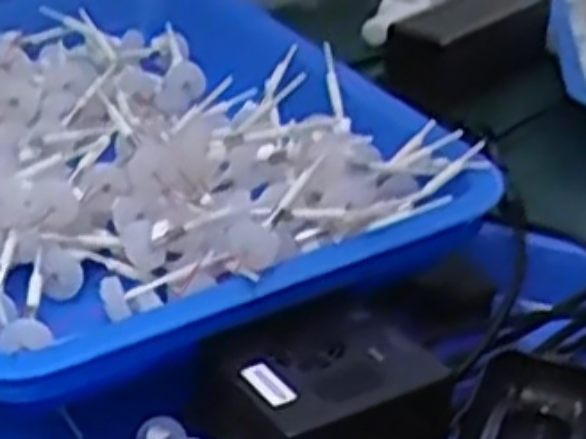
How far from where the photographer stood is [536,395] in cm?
48.4

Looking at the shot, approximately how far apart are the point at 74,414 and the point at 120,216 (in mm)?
87

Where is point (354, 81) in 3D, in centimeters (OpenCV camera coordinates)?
(3.0, -6.7, 57.1)

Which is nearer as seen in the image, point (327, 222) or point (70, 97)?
point (327, 222)

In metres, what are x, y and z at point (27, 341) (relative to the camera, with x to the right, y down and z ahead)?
(-0.100, 0.046, 0.422)

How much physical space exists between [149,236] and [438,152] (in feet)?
0.478

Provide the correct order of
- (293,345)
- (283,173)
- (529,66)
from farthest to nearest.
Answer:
1. (529,66)
2. (283,173)
3. (293,345)

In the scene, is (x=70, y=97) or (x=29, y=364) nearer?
(x=29, y=364)

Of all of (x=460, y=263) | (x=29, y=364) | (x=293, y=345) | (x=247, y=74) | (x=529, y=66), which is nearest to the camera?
(x=29, y=364)

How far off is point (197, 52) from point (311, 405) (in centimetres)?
30.5

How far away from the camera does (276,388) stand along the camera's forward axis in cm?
42.6

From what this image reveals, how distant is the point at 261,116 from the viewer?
0.563 m

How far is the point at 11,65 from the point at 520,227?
257 mm

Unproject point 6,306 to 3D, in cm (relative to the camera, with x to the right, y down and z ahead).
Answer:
(-11.3, 3.4, 44.2)

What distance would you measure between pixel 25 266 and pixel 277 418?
13.4 cm

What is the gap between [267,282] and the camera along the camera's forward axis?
44.4 centimetres

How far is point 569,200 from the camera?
0.752 meters

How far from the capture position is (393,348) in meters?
0.446

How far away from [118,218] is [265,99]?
5.26 inches

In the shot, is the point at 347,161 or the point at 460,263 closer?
the point at 347,161

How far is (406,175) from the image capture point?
0.509 metres

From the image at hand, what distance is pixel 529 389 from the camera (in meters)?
0.485

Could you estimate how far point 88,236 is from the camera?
48.5cm
